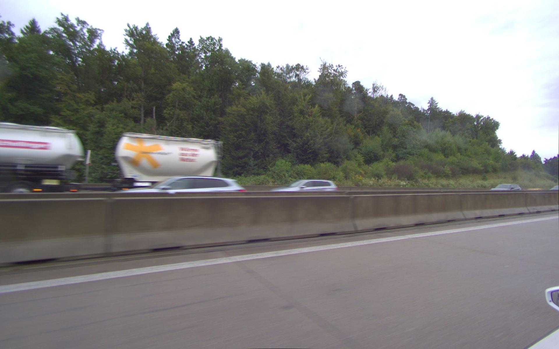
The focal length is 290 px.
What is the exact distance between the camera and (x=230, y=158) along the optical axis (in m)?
18.2

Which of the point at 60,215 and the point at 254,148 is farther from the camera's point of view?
the point at 254,148

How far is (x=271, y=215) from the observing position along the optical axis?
7007 millimetres

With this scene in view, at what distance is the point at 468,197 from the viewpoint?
38.9ft

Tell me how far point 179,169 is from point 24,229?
40.6 feet

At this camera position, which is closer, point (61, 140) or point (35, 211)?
point (35, 211)

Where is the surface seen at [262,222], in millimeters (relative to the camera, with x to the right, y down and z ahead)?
(-456, 1056, 6853)

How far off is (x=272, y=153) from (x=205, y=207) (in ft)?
159

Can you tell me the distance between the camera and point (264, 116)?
51346 mm

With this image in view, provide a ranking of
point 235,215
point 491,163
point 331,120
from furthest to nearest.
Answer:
point 491,163 → point 331,120 → point 235,215

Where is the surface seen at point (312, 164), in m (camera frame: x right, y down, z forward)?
(5.47, -2.08, 51.32)

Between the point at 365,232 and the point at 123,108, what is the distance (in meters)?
44.9

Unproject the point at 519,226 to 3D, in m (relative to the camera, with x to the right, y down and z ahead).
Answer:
(7.89, 1.58, 9.50)

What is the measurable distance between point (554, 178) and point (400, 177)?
34787 mm

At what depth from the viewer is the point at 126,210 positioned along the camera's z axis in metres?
5.48

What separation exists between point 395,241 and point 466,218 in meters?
6.21

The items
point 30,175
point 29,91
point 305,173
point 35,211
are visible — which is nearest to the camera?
point 35,211

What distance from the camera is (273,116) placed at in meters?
54.2

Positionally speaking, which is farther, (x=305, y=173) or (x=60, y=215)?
(x=305, y=173)

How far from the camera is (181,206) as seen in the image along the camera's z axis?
5.96 m

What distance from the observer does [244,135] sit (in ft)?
167

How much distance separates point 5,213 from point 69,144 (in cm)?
1127

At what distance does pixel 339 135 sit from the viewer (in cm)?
5819
